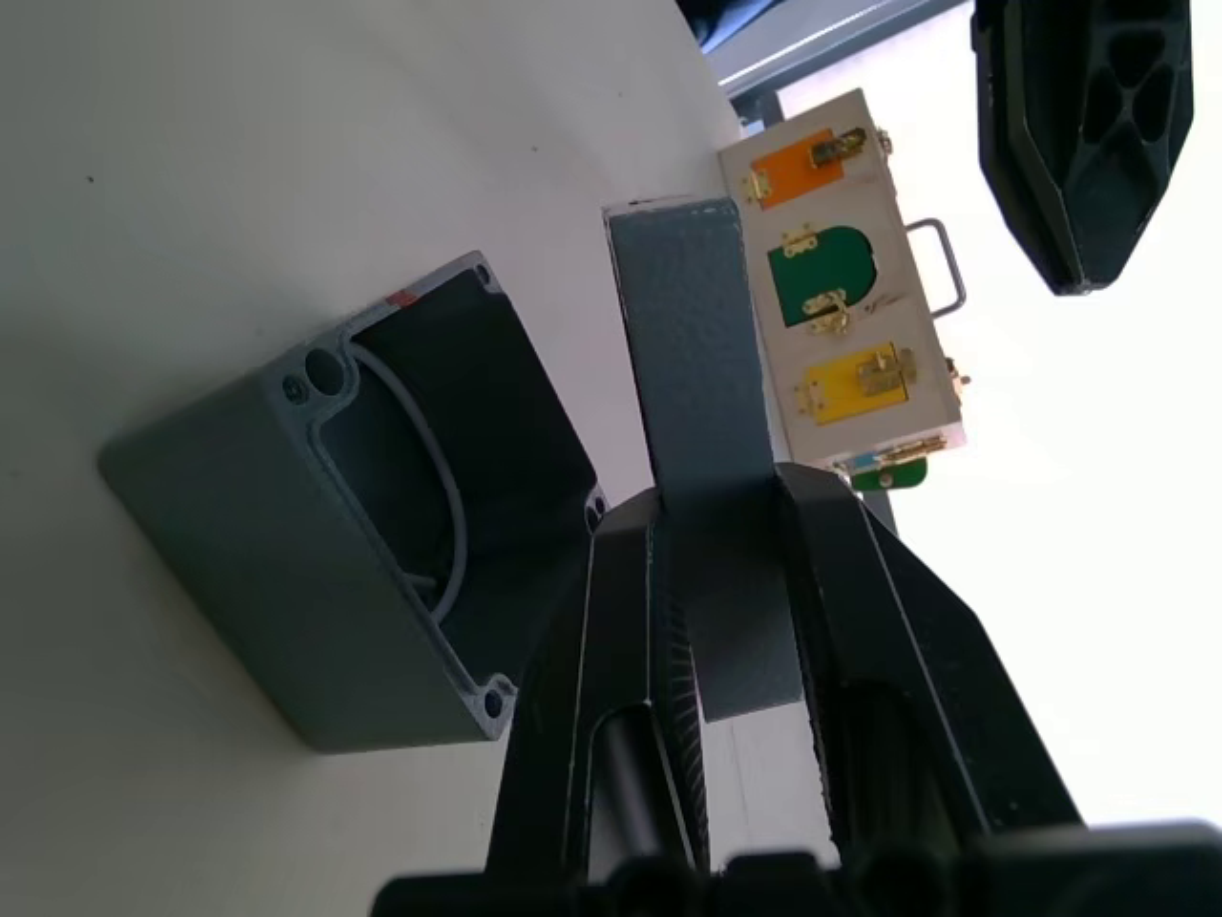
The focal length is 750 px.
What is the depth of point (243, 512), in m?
0.11
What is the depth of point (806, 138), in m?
0.59
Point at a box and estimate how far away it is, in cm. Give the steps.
Position in the image: (365, 556)
Edge pixels: (287, 352), (490, 740)
Apparent span = √((490 − 287)² + (740 − 352)²) = 438 px
True span ≈ 6.6 cm
Distance = focal length × true span / apparent span = 750 × 6.6 / 438 = 11.3 cm
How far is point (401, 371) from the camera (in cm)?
17.0
